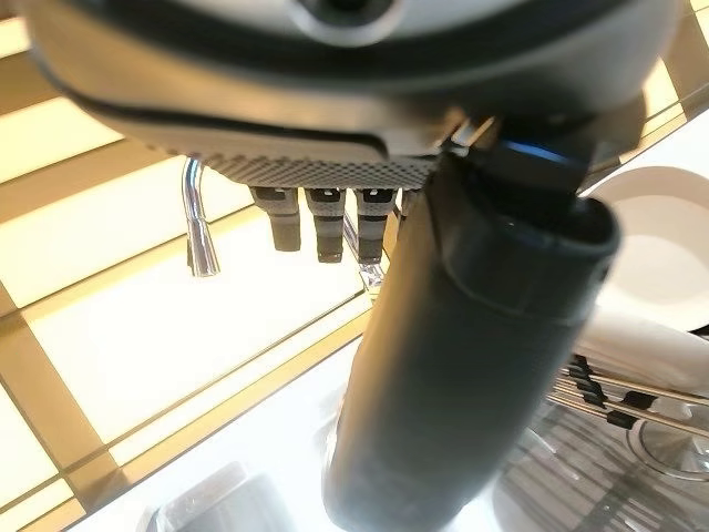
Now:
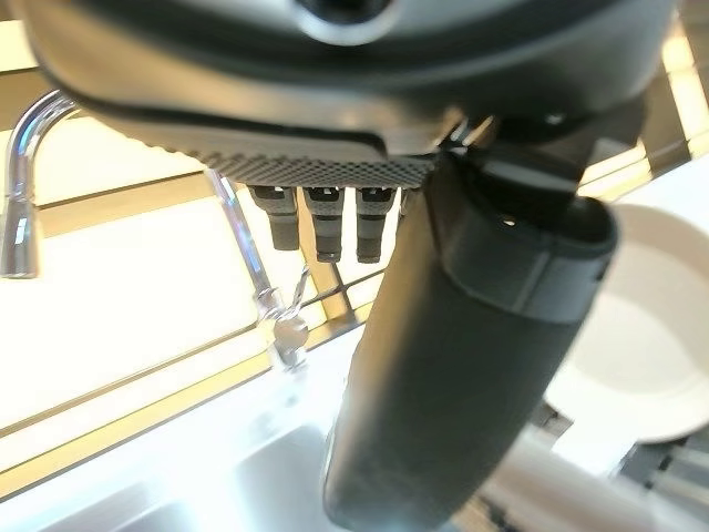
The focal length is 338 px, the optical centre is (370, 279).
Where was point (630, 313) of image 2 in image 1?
[669, 243]
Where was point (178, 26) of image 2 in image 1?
on the gripper
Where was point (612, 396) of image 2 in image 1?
[658, 307]
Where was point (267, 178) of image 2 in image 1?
on the gripper
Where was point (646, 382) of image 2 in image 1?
[683, 293]
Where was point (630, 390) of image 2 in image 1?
[672, 301]
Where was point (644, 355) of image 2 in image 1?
[681, 273]
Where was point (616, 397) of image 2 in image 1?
[661, 307]
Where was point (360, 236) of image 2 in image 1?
on the gripper
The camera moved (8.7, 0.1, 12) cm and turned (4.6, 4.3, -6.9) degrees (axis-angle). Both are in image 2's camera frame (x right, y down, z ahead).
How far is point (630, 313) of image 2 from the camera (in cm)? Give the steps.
In image 1: (669, 243)
Lens distortion: small
With the camera's turn undone = (669, 243) rotated by (-4.6, -4.3, 6.9) degrees = (627, 304)
Disparity in y = 304 − 313 = -9 px, too small to triangulate
Depth ≈ 30.3 cm
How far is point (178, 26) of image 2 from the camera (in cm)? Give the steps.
In image 1: it moves with the camera, so can't triangulate
Depth ≈ 3.9 cm
